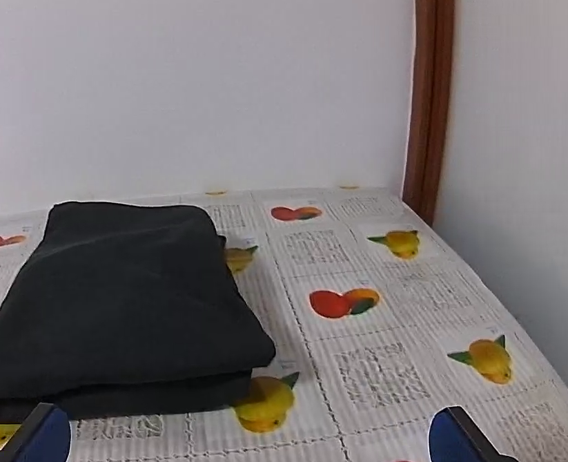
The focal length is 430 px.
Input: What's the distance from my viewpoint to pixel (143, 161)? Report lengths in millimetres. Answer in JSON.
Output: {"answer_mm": 718}
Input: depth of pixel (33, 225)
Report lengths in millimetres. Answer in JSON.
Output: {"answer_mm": 617}
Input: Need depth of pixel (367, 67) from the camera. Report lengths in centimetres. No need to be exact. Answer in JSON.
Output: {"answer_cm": 73}
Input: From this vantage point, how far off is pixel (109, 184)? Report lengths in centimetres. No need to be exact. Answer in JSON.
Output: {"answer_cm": 72}
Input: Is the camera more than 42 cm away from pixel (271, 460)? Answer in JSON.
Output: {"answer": false}
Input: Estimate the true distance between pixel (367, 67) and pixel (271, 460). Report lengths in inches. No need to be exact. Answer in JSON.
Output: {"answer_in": 26}
